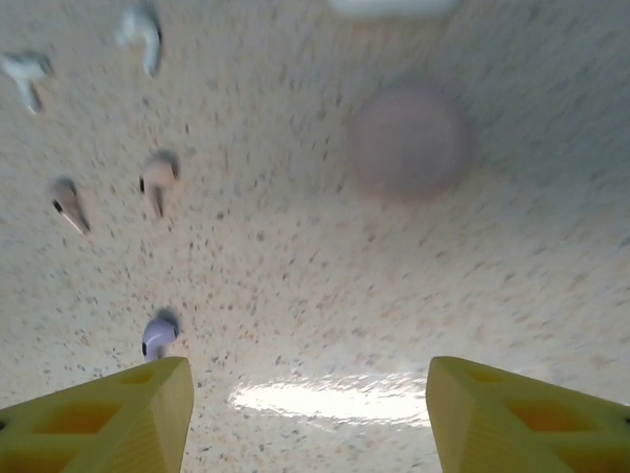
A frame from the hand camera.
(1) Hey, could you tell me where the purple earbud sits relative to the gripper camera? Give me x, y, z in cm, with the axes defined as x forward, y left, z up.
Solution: 21.4, 7.6, -5.7
